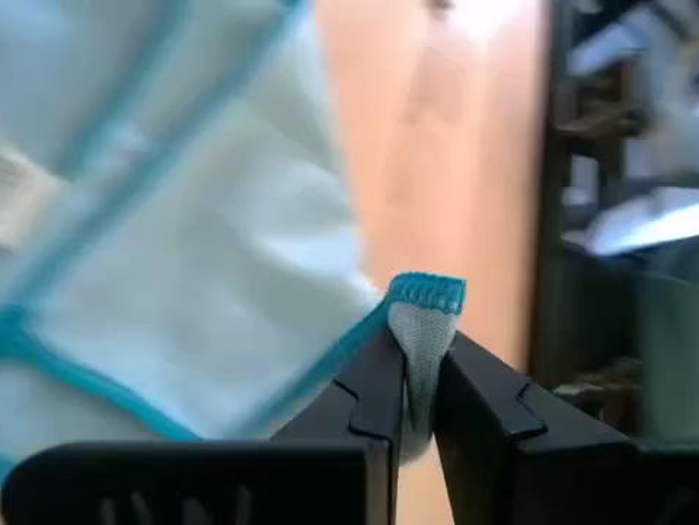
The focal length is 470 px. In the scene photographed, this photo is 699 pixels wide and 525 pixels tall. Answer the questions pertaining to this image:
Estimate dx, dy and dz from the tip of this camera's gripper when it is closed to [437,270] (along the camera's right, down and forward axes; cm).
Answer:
(2.6, -1.6, 10.6)

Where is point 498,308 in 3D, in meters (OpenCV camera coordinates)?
(0.074, 0.023, 0.229)

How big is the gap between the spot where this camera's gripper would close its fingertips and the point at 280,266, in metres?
0.075

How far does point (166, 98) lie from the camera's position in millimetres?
169

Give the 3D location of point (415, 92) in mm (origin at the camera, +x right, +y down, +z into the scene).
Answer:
(34, -86, 239)

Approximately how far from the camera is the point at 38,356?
12.9 centimetres

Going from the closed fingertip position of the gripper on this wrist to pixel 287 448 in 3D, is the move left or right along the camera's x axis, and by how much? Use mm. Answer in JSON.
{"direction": "left", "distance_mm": 19}

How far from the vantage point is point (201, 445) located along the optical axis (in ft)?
0.118

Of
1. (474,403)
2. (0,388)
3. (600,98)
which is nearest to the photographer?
(474,403)

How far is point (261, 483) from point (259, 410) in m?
0.127

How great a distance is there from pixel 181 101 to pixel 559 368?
0.686 feet

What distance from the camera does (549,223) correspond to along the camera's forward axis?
0.860 ft

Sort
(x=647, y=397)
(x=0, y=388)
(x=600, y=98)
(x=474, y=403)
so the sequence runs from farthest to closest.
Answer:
(x=647, y=397)
(x=600, y=98)
(x=0, y=388)
(x=474, y=403)

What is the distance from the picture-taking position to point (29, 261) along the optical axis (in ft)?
0.441

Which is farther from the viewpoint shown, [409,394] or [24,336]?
[24,336]

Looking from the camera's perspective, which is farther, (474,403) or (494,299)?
(494,299)

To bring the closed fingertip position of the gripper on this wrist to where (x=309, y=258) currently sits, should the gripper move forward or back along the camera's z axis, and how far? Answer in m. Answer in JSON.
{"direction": "forward", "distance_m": 0.068}

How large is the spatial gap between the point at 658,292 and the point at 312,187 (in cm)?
46.0

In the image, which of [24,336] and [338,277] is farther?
[338,277]

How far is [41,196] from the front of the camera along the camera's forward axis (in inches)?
5.53

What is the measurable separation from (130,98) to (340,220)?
8.6cm

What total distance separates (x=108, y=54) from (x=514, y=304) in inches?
8.01

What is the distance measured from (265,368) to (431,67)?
18.2 cm

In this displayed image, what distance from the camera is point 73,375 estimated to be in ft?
0.432

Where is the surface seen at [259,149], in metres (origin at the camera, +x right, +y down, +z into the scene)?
(-0.034, -0.043, 0.181)

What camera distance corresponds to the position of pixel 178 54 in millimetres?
176

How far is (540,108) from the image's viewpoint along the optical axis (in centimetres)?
29.9
